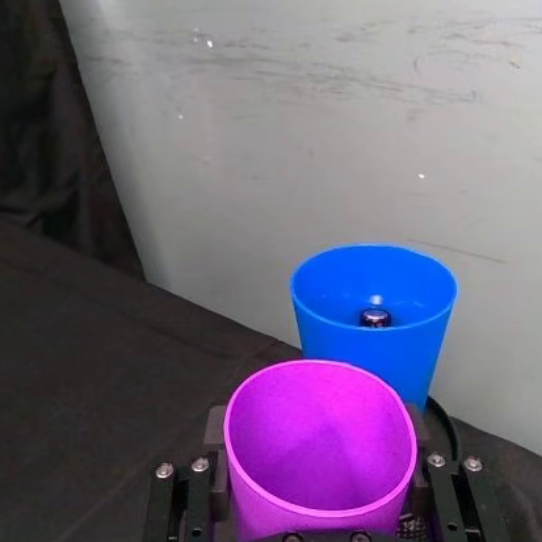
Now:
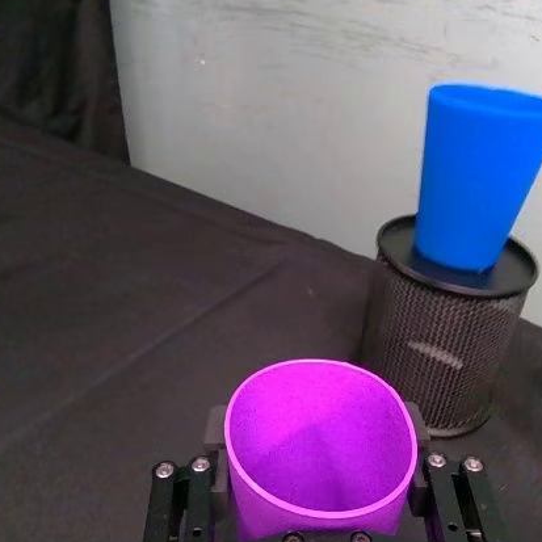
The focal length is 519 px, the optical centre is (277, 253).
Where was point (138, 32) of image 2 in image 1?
[116, 92]
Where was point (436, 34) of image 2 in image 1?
[406, 70]
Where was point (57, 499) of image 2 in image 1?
out of view
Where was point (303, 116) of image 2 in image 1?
[286, 164]
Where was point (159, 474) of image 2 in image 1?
on the gripper
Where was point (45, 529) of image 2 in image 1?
out of view
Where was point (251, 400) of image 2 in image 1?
moved
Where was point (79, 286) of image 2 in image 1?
[13, 449]
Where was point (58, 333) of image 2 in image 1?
out of view
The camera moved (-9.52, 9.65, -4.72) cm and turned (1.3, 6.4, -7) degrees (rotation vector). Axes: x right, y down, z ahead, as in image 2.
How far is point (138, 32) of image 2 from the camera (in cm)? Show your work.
Same point in image 1: (116, 92)
Lens distortion: small
With the camera's turn undone = (116, 92) rotated by (-1.3, -6.4, 7) degrees = (73, 76)
Parallax in x = 73 − 138 = -65 px
Pixels from centre = 73 − 277 = -204 px
Depth = (focal length × move right − pixels from centre × move ahead) / parallax = (519 × (-9.52) − (-204) × (-4.72)) / (-65) = (-4940.88 − 962.88) / (-65) = -5903.76 / (-65) = 90.8 cm
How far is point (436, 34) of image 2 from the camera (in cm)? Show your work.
Same point in image 1: (406, 70)
Lens distortion: small
With the camera's turn undone = (406, 70) rotated by (-1.3, -6.4, 7) degrees = (365, 100)
Parallax in x = 365 − 436 = -71 px
Pixels from centre = 365 − 277 = 88 px
Depth = (focal length × move right − pixels from centre × move ahead) / parallax = (519 × (-9.52) − 88 × (-4.72)) / (-71) = (-4940.88 − (-415.36)) / (-71) = -4525.52 / (-71) = 63.7 cm
